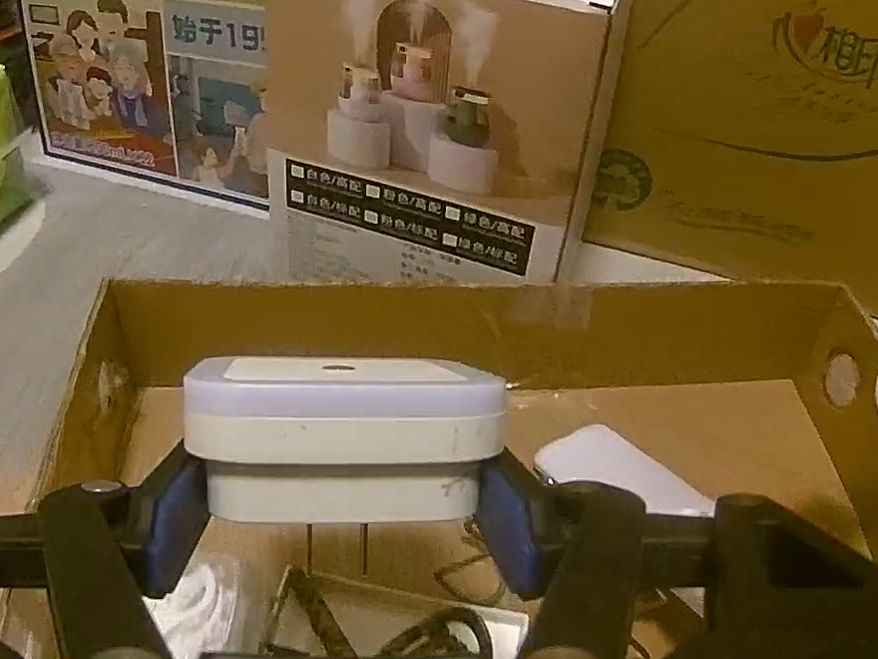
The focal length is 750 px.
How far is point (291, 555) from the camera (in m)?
0.265
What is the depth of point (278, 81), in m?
0.296
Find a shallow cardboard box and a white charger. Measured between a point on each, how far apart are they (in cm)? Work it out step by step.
Shallow cardboard box: pixel (710, 376), depth ≈ 33.2 cm
White charger: pixel (300, 439), depth ≈ 12.5 cm
Gap across the image ≈ 18.9 cm
Depth gap = 33.2 - 12.5 = 20.7 cm
Straight-line distance = sqrt(gap across the image^2 + depth gap^2) = sqrt(18.9^2 + 20.7^2) = 28.0 cm
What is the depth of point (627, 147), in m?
0.391
